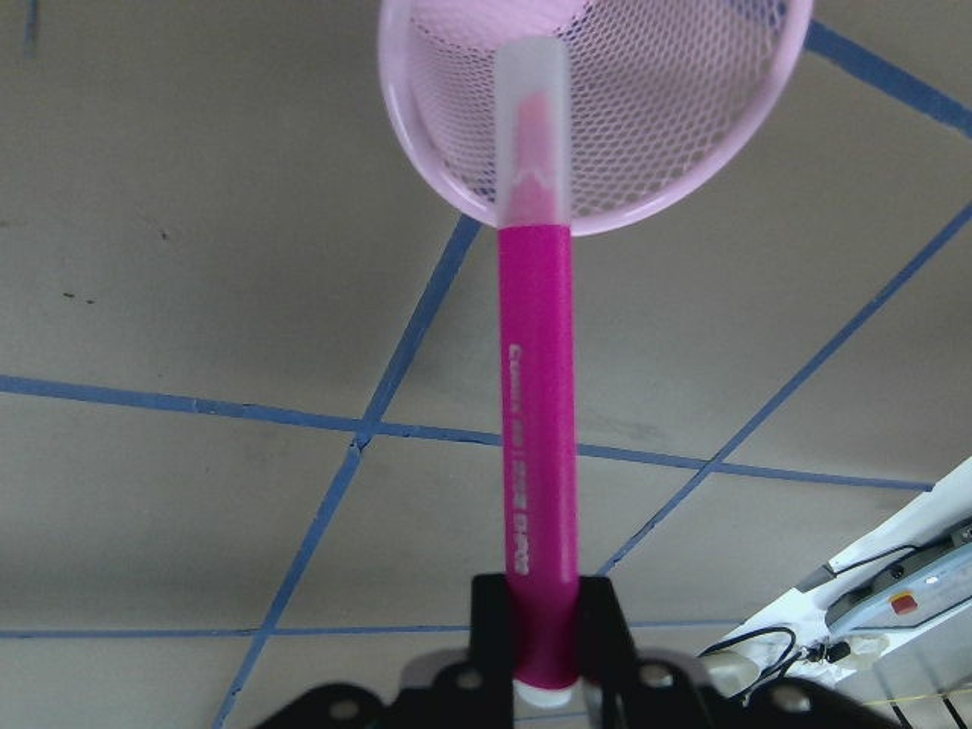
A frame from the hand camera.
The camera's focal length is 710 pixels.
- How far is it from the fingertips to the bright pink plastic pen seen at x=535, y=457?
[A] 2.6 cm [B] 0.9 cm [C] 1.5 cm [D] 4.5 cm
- D
